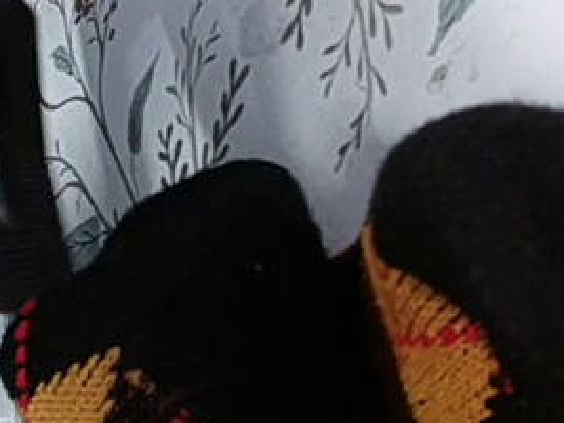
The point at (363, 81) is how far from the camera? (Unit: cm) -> 12.8
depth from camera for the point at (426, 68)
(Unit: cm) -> 11.7
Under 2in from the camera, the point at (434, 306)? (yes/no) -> no
